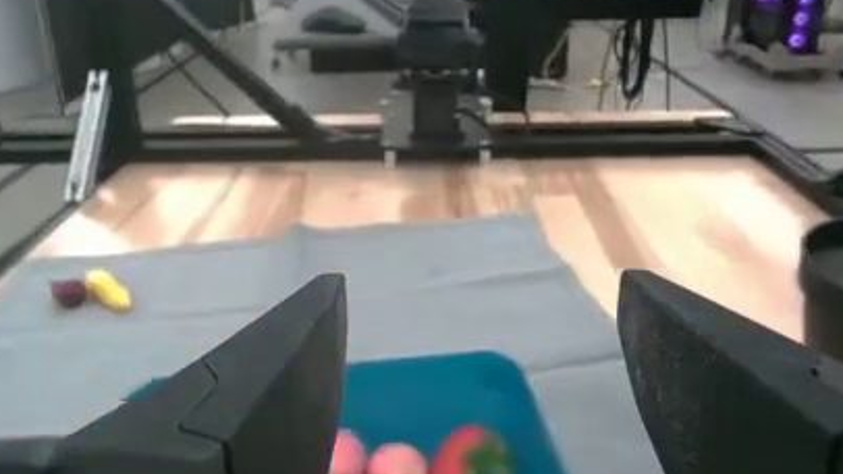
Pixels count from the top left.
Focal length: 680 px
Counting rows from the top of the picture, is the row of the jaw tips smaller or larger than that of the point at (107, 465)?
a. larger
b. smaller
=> b
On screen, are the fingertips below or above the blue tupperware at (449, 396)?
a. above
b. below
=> a
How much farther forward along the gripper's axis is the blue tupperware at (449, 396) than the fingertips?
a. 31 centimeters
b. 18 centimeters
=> b
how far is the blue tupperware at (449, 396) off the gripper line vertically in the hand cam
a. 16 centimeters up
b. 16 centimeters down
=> b
